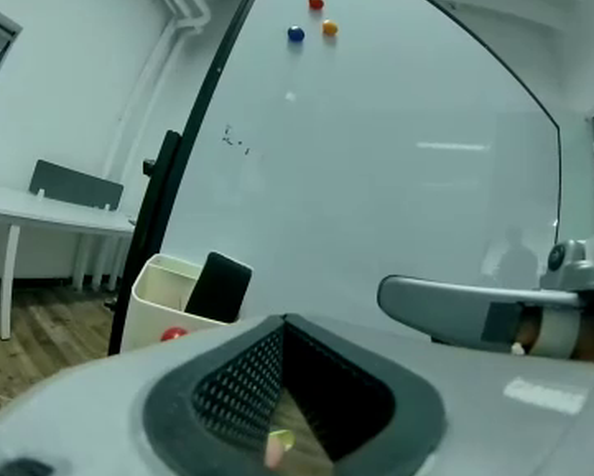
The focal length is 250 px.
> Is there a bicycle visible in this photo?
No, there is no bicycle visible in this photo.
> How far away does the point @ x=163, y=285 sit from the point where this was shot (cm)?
27.3 centimetres
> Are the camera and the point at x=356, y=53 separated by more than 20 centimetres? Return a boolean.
true
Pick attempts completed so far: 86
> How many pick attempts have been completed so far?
A total of 86 pick attempts have been completed so far.
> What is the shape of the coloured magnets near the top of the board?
Round
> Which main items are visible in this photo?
Whiteboard, magnets, desk, white holder, gripper parts
